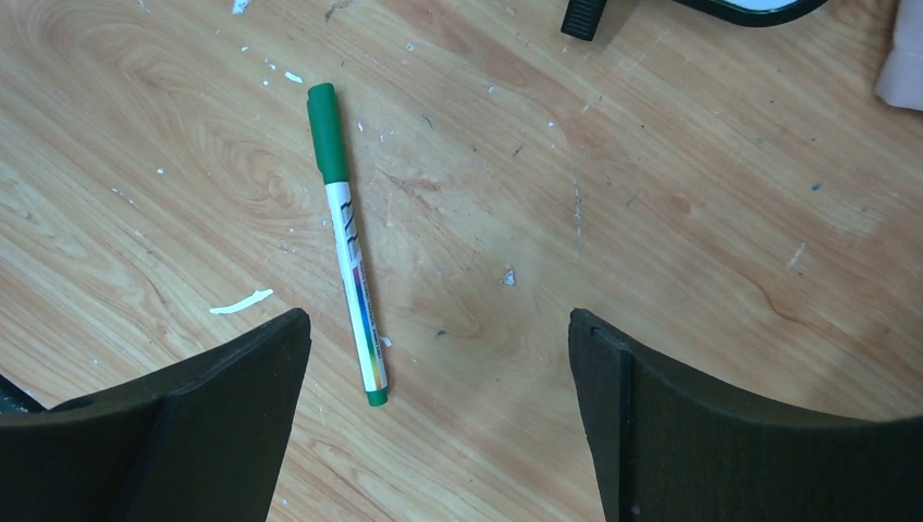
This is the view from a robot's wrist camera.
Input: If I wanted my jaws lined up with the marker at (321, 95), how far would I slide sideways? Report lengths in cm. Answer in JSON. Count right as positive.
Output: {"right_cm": -5.1}
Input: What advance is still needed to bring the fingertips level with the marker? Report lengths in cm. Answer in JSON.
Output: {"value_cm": 9.7}
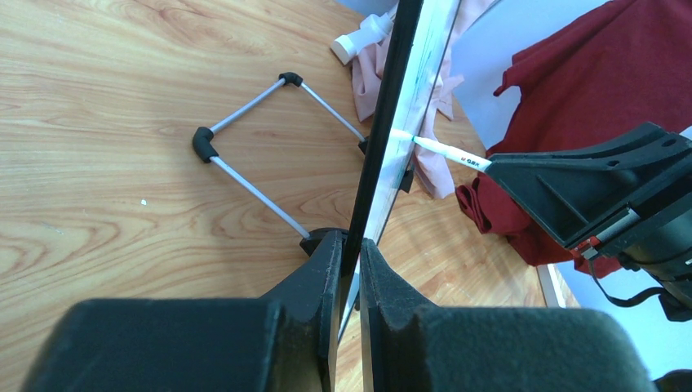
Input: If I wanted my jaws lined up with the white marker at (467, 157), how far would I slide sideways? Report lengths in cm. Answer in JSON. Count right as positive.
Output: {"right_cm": 8.9}
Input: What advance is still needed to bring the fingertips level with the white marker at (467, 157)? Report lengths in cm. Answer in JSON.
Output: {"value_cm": 12.3}
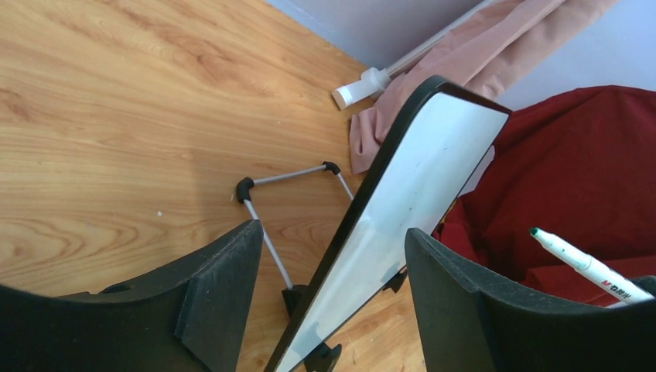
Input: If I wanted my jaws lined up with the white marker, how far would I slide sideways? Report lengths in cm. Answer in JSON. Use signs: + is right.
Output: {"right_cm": 13.4}
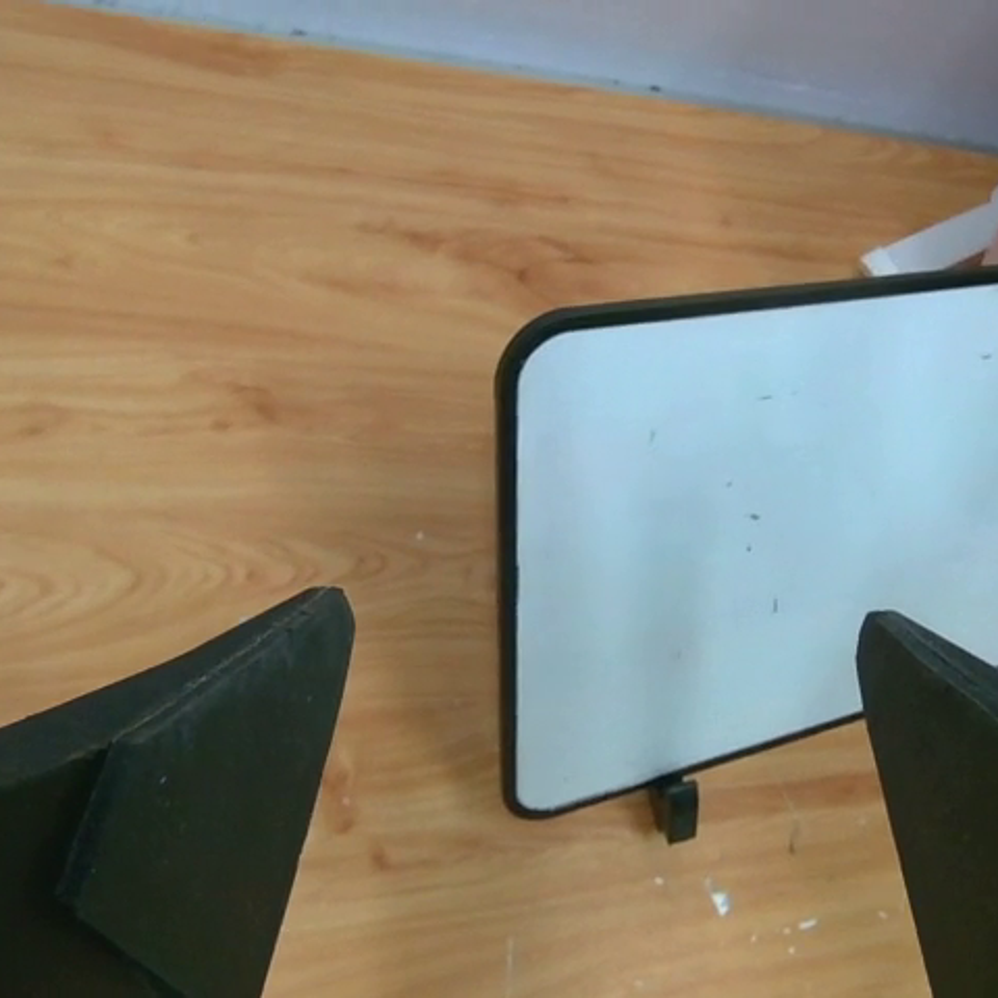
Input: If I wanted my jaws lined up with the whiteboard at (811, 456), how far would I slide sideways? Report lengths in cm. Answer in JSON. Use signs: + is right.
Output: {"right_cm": 6.9}
